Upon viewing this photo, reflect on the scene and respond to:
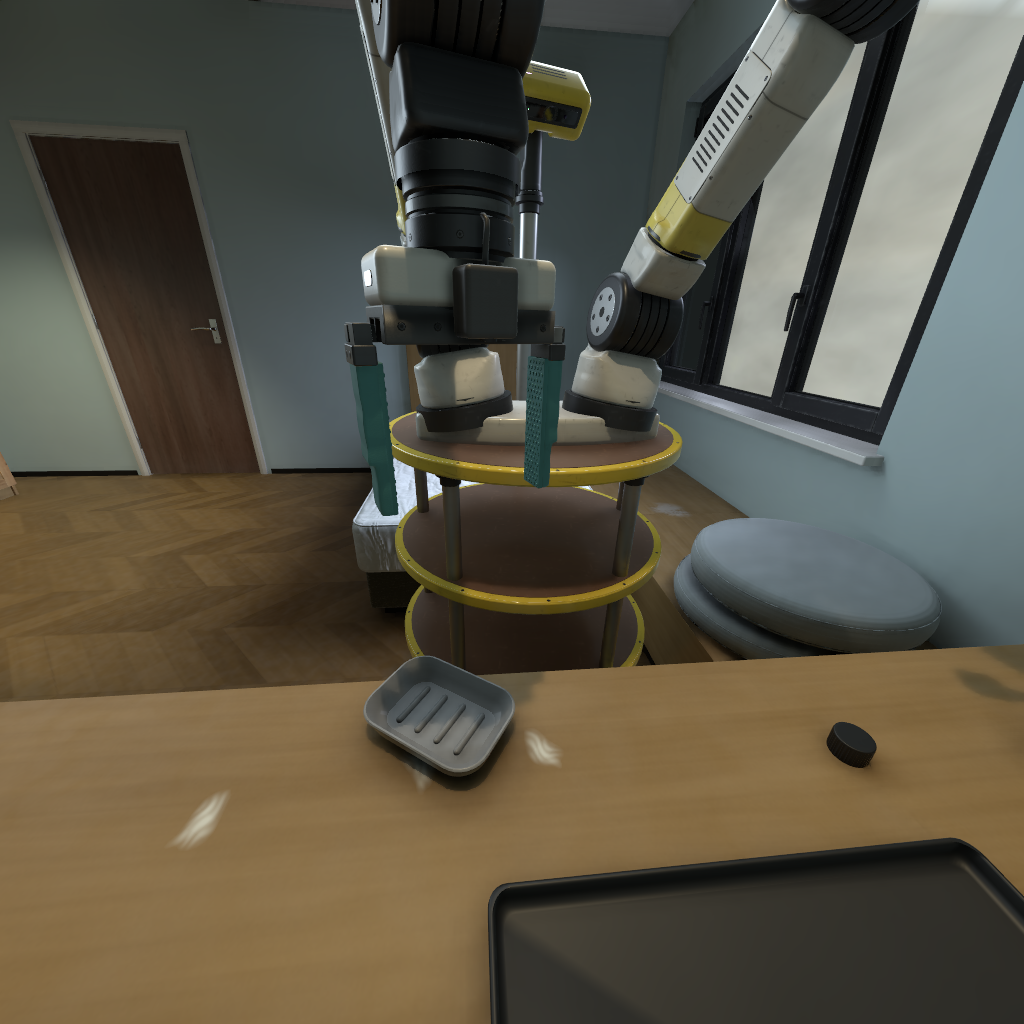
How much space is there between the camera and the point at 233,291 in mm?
2676

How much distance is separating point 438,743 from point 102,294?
3.757 meters

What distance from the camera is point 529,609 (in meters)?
0.673

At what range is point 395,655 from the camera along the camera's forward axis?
147.1 centimetres

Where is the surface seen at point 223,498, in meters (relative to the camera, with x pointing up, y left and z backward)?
(0.089, 1.911, -2.729)

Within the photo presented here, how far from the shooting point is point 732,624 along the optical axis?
1.008 meters

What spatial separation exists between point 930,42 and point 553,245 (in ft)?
8.708

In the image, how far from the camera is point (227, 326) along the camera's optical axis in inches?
107.99

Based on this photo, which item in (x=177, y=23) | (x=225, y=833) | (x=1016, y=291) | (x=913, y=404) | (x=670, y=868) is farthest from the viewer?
(x=177, y=23)

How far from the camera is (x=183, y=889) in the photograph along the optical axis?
0.263 metres

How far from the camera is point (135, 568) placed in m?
1.949

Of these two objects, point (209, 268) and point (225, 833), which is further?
point (209, 268)

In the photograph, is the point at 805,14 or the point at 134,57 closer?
the point at 805,14

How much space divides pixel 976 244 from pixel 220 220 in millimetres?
3459

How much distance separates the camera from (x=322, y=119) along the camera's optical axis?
7.779 feet

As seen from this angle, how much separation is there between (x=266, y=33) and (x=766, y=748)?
367.0 cm

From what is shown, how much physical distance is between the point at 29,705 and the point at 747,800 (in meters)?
0.639

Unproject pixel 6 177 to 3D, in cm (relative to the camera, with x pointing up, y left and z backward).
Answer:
(190.9, 288.5, -235.1)

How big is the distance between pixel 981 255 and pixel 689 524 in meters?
1.037

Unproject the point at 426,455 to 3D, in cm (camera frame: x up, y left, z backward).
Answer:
(8.7, 13.2, -63.6)

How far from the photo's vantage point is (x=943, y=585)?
1.034 meters

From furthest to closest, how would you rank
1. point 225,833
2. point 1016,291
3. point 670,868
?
1. point 1016,291
2. point 225,833
3. point 670,868

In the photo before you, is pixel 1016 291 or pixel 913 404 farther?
pixel 913 404
